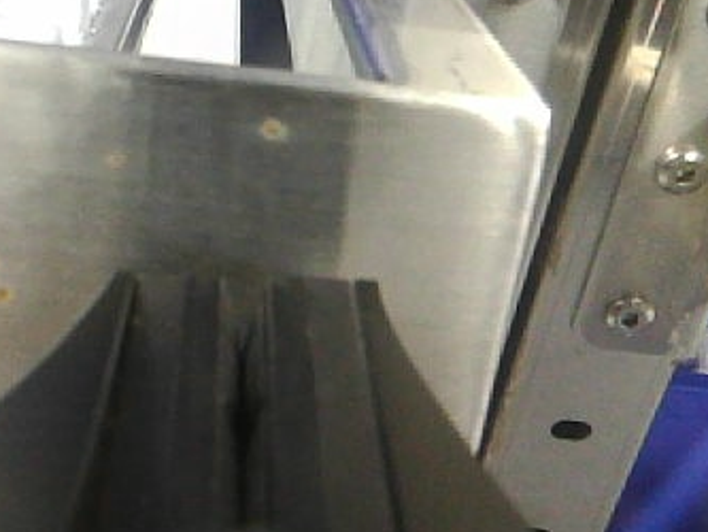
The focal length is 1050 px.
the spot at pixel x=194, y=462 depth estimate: 3 inches
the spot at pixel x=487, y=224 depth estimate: 5 inches
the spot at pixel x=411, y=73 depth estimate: 5 inches
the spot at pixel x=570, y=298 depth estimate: 13 inches
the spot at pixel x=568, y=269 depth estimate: 13 inches
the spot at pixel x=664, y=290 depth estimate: 12 inches
